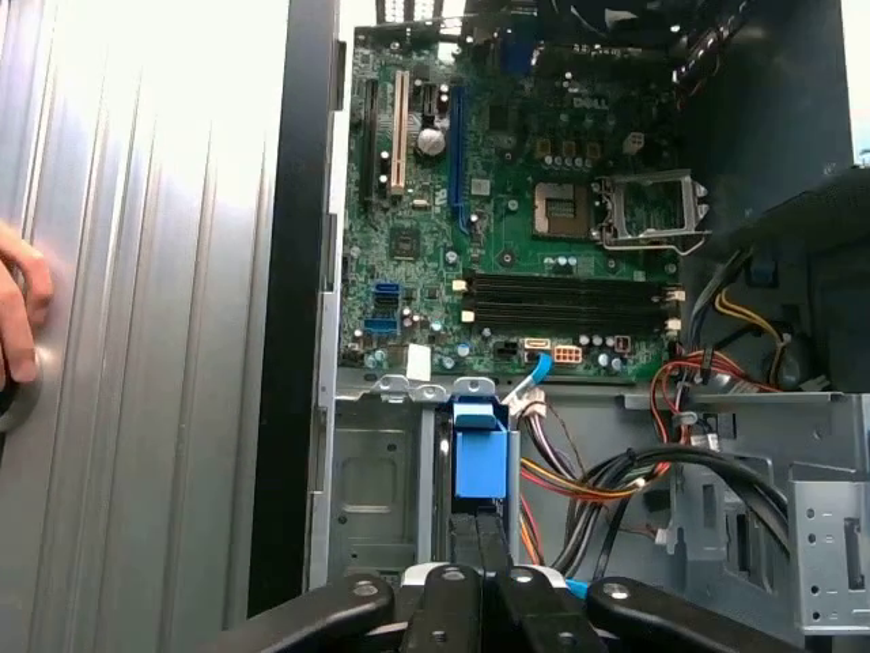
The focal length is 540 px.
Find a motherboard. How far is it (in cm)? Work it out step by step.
Location: (496, 148)
Endpoints: (507, 374), (523, 41)
Apparent size = sqrt((523 - 507)^2 + (374 - 41)^2) = 333 px
Actual size: about 23.7 cm
Distance from the camera = focal length * actual size / apparent size = 540 * 23.7 / 333 = 38.4 cm
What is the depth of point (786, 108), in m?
0.292
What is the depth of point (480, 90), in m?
0.390
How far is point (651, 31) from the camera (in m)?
0.341
